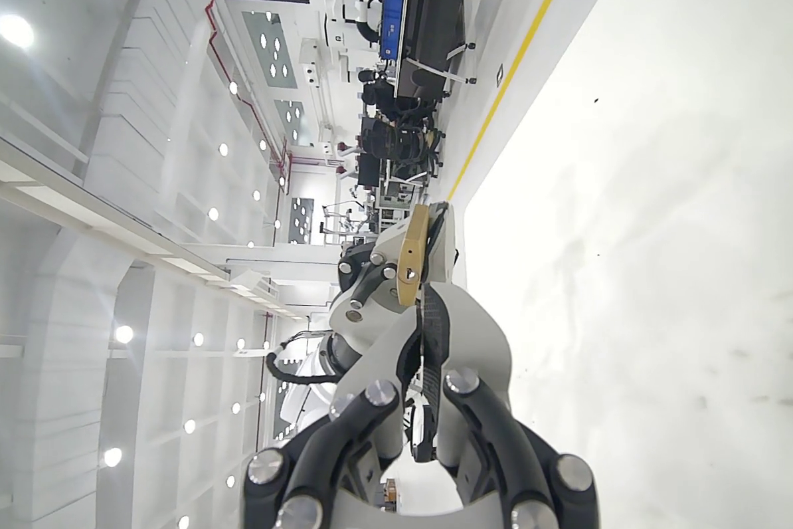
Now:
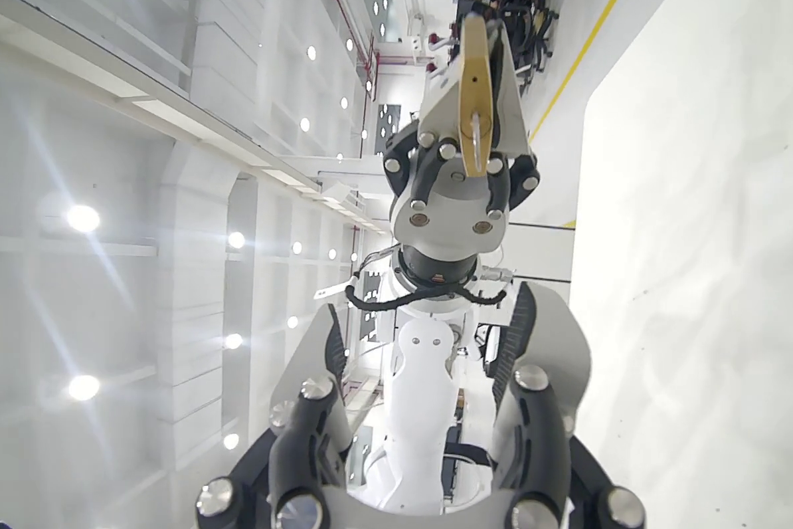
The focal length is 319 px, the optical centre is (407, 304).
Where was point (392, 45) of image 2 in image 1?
[304, 148]
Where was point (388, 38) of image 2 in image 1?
[301, 142]
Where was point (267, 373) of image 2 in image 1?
[156, 493]
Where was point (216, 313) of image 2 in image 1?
[92, 423]
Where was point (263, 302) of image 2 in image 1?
[154, 404]
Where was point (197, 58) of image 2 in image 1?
[97, 147]
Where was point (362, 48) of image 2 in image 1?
[275, 149]
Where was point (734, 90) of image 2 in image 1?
[563, 216]
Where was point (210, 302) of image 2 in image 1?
[86, 408]
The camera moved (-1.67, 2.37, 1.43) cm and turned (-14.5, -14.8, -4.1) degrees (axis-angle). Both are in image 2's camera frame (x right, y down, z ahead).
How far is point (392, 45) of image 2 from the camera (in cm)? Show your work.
Same point in image 1: (304, 148)
Lens distortion: too large to triangulate
Depth by eye ≈ 647.5 cm
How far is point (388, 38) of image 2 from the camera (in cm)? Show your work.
Same point in image 1: (301, 142)
Lens distortion: too large to triangulate
Depth by eye ≈ 642.3 cm
